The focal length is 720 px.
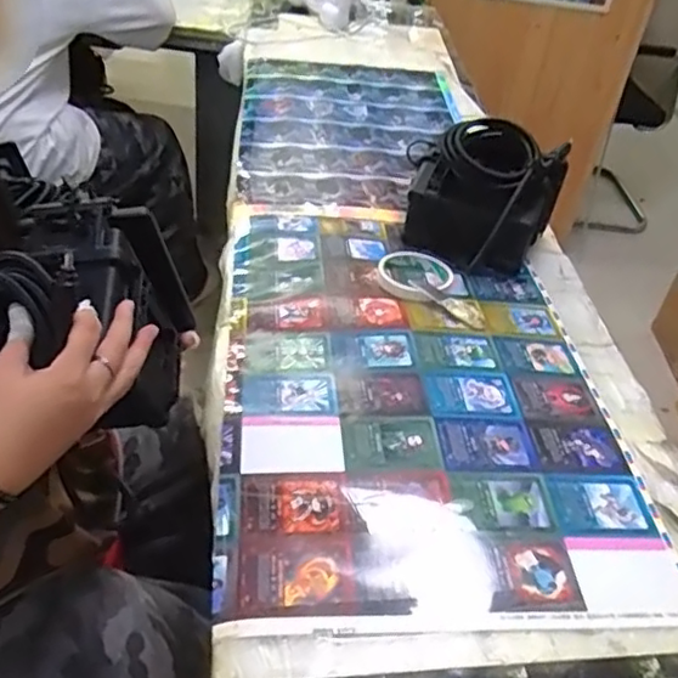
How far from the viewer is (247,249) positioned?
34.76 inches

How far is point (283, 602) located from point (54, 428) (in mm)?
212

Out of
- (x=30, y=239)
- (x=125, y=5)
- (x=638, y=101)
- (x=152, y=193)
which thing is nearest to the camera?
(x=30, y=239)

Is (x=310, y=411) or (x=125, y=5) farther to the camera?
(x=125, y=5)

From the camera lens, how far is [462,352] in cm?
75.7

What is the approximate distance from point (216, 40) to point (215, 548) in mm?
1228

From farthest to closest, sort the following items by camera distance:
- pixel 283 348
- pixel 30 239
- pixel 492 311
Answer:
pixel 492 311 → pixel 283 348 → pixel 30 239

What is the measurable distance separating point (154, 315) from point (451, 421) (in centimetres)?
29.0

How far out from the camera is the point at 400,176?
3.455 ft

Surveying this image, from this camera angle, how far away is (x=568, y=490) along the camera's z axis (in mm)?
639

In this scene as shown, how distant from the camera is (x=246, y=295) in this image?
2.668 ft

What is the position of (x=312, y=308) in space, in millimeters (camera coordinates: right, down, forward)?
(-29, -35, 800)

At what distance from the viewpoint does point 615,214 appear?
93.49 inches

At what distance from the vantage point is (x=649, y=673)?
520mm

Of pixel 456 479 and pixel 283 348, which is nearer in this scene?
pixel 456 479

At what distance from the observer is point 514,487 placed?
63.0cm

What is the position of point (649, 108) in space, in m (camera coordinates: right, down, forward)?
(0.945, -0.701, 2.188)

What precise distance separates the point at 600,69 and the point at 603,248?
598mm

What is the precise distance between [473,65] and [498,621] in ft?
5.520

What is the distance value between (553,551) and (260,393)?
0.295 m

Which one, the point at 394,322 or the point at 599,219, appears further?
the point at 599,219

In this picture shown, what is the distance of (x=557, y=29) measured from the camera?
185.9 cm

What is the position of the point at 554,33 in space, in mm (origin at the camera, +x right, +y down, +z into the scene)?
(558, -791, 1860)
